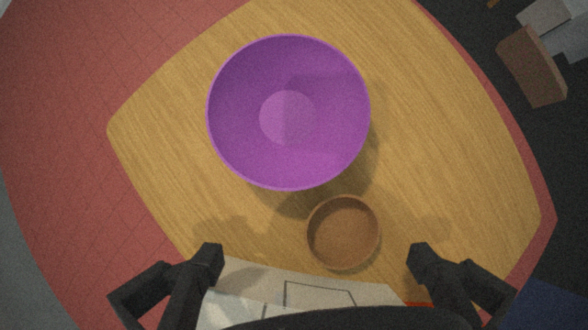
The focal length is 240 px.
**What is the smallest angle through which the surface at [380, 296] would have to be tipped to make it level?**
90 deg

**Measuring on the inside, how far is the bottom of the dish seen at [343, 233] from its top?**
1.3 cm

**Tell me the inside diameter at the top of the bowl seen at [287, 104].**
9.5 cm

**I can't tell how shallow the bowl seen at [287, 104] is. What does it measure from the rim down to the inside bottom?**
3.0 cm

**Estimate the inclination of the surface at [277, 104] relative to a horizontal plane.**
0 deg

